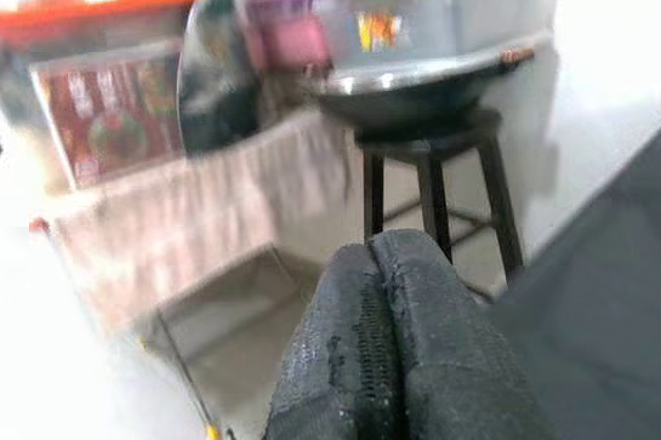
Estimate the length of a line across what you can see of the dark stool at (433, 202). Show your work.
Physical span ≈ 26.5 cm
Edge pixels: (363, 214), (507, 191)
Span in pixels = √((507 - 363)² + (214 - 191)²) = 146 px
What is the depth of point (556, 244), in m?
0.37
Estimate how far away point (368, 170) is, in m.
0.90
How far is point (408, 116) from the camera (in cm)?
77.5
